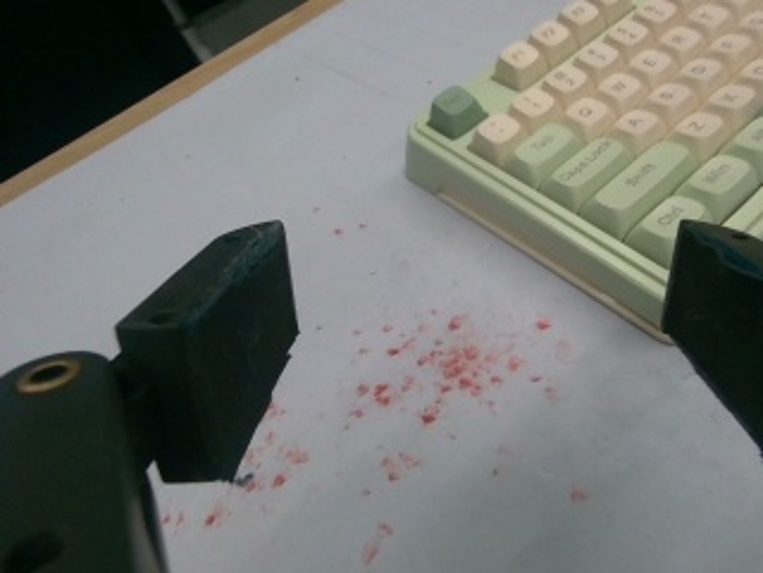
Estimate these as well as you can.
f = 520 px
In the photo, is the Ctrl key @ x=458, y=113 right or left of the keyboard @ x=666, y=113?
left

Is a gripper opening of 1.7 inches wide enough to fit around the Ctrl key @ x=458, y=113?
yes

